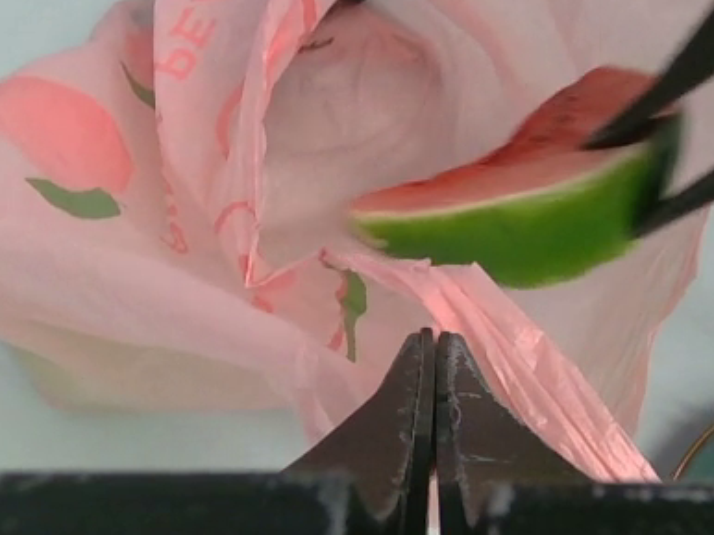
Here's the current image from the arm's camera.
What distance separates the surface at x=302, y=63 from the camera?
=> 45.7 centimetres
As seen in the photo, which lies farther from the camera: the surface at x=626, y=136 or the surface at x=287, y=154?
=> The surface at x=287, y=154
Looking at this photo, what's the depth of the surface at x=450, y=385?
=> 11.3 centimetres
